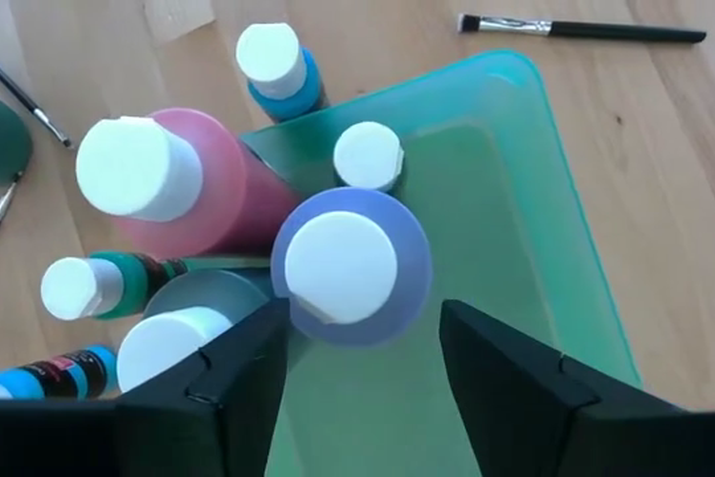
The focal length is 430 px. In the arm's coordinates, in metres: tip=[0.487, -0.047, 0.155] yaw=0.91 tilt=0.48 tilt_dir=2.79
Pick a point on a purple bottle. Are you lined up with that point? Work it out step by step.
Purple bottle: at (351, 264)
Where the gripper would land: (363, 317)
Offset right in the image ≈ -0.003 m
Offset up in the image ≈ 0.013 m
Image right, in the arm's axes = (cos(yaw), sin(yaw)) = (cos(0.91), sin(0.91)) = (0.614, 0.790)
Image up, in the arm's axes = (-sin(yaw), cos(yaw)) = (-0.790, 0.614)
Move = offset right * image right + offset up * image up = -0.003 * (0.614, 0.790) + 0.013 * (-0.790, 0.614) = (-0.012, 0.006) m
New position = tip + move = (0.487, -0.047) + (-0.012, 0.006) = (0.475, -0.041) m
Distance to move = sqrt((-0.012)^2 + 0.006^2) = 0.013 m
Lined up (within 0.02 m)? 0.013 < 0.02, so yes
